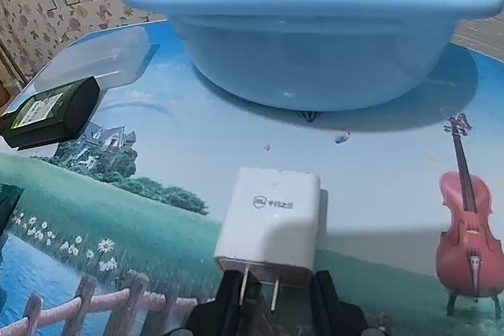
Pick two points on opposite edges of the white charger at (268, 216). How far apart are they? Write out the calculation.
Real size ≈ 4.8 cm
Opposite edges: (260, 282), (274, 169)
Size in the image = √((274 - 260)² + (282 - 169)²) = 114 px
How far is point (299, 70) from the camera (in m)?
0.140
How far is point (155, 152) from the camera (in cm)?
17.9
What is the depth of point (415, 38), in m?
0.119
